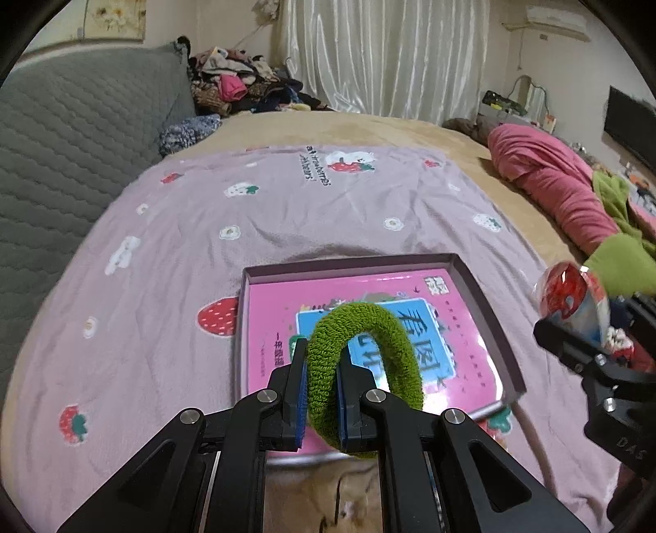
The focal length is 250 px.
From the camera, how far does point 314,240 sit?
1.220 ft

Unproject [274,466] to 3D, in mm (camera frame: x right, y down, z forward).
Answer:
(-41, 154, 166)

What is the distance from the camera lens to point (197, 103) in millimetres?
1080

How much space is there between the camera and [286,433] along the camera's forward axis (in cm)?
6.1

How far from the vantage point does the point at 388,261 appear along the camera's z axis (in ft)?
1.100

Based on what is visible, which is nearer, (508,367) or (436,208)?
(508,367)

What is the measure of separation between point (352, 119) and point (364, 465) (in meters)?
1.288

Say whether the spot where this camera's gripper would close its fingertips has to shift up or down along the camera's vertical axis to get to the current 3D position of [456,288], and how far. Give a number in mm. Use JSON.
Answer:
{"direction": "up", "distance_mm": 24}

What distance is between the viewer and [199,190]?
0.478 m

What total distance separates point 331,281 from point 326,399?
24.1 centimetres

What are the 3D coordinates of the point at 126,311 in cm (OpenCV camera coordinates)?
(-27.6, 4.2, 27.2)

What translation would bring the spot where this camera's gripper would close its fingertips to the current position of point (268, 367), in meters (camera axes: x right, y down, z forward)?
(-0.058, 0.055, 0.120)

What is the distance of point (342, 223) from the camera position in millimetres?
406

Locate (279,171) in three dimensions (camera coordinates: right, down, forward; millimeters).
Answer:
(-104, -251, 539)

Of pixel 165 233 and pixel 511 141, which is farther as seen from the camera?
pixel 511 141

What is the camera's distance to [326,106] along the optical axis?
167.8cm

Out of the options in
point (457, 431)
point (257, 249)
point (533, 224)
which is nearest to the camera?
point (457, 431)

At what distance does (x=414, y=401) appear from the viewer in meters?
0.118

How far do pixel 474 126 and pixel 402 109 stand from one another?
3.858ft

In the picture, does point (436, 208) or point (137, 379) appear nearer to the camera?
point (137, 379)

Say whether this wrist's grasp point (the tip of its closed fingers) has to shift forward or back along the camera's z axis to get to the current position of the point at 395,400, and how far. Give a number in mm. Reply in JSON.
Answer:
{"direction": "back", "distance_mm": 57}

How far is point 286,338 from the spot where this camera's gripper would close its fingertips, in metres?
0.154

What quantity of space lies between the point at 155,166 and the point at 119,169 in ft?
0.450

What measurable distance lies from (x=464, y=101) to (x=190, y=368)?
3.210m

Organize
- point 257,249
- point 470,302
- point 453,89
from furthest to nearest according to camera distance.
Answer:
point 453,89 > point 257,249 > point 470,302

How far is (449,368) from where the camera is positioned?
0.252 m

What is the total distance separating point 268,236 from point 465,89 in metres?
3.013
